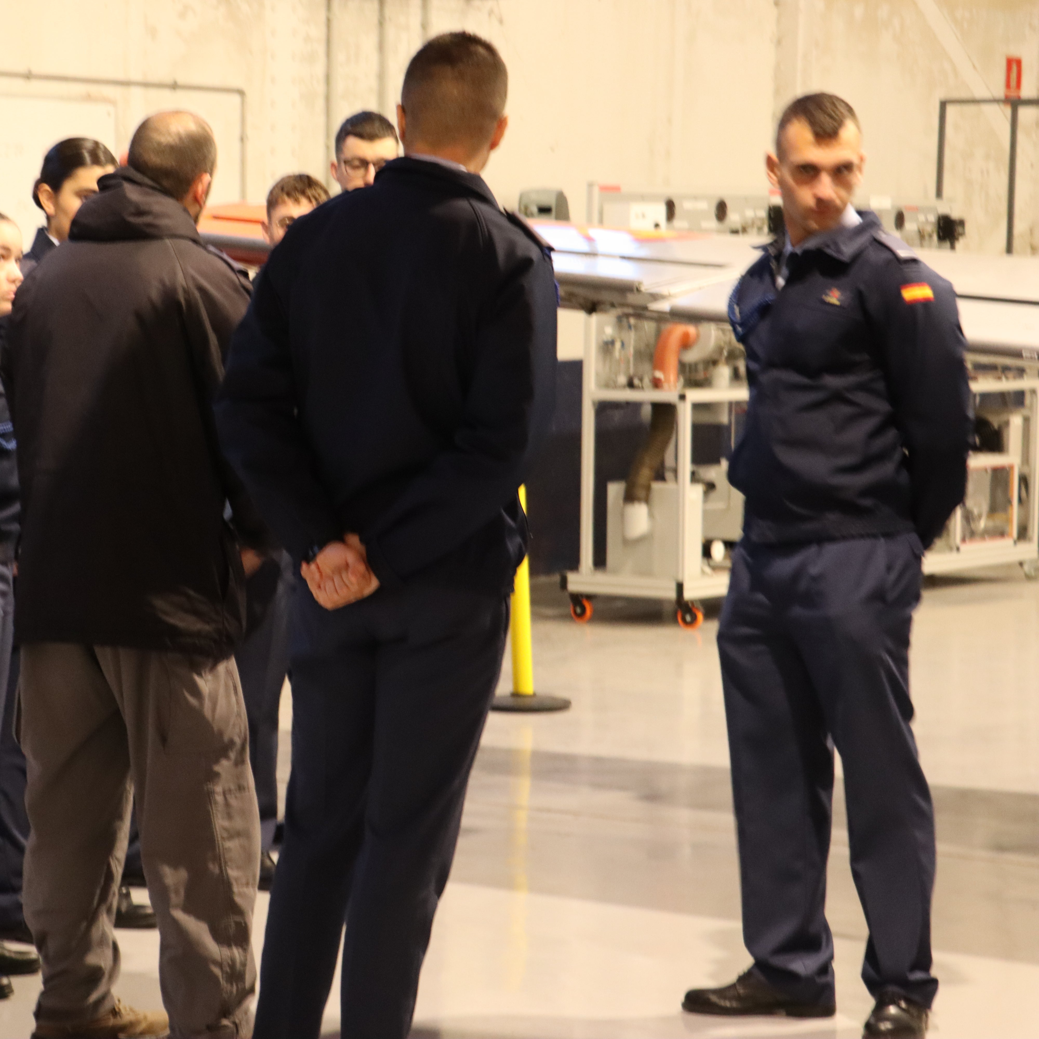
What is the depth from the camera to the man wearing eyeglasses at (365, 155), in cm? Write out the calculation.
Edges: (365, 110), (365, 186)
Real size across the view ≈ 23.4 cm
Apparent size = 186 - 110 = 76 px
Focal length ≈ 3540 px
Distance from the camera = focal length × real size / apparent size = 3540 × 23.4 / 76 = 1089.9 cm
